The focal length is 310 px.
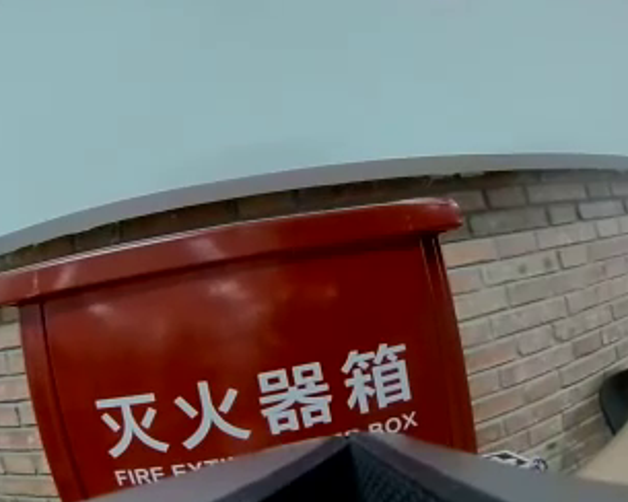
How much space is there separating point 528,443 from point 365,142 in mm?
792

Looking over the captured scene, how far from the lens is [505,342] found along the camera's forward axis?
607 millimetres

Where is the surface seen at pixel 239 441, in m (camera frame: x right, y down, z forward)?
(-0.052, 0.126, 0.184)

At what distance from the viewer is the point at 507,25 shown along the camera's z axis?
1.902 ft

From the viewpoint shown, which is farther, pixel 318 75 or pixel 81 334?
pixel 318 75

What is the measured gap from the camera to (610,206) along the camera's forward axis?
0.69 meters

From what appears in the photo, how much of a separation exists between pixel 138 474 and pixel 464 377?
0.826ft

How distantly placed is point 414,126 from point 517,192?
1.144 feet

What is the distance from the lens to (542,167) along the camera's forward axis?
1.943ft

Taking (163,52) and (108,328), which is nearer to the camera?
(108,328)

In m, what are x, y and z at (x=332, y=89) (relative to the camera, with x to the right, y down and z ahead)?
(0.028, -0.280, 0.511)

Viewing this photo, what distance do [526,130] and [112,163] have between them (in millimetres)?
767

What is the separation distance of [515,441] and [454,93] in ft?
2.62

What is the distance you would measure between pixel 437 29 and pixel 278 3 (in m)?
0.32

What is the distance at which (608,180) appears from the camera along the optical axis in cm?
69.4

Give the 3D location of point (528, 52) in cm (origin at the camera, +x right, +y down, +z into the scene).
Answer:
(48.4, -48.1, 57.2)

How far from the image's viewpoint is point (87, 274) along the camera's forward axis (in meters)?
0.18

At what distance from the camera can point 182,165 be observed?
476 mm

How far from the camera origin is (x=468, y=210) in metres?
0.64

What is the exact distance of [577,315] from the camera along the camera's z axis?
2.078 feet

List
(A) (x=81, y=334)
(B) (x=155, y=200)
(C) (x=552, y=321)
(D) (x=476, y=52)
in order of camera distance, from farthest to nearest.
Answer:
(C) (x=552, y=321) → (D) (x=476, y=52) → (B) (x=155, y=200) → (A) (x=81, y=334)

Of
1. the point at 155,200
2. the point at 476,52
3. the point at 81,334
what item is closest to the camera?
the point at 81,334

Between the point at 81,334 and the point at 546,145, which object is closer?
the point at 81,334
